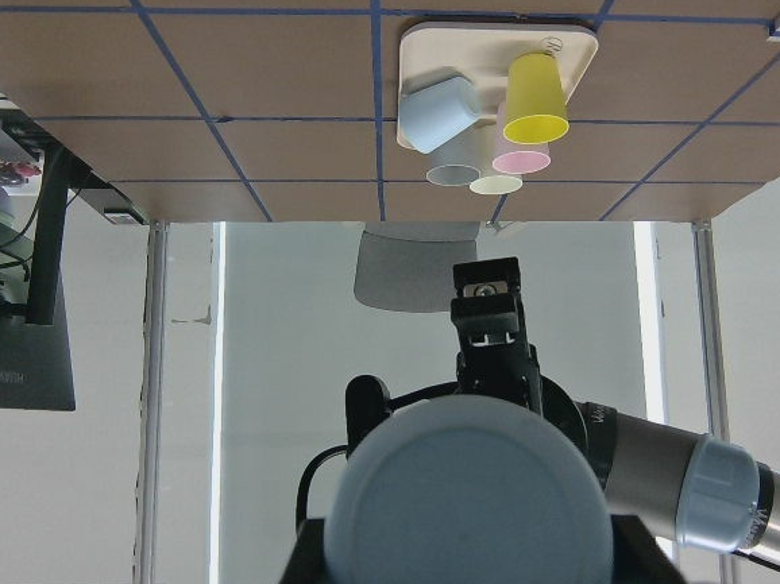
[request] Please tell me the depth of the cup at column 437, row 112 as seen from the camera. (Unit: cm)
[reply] Roughly 77.2 centimetres
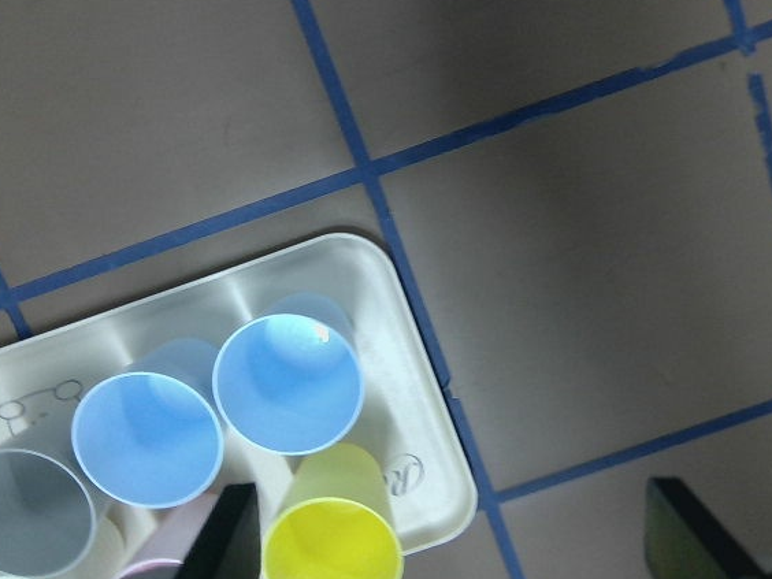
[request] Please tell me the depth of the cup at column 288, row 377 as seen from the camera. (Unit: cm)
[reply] Roughly 39.6 centimetres
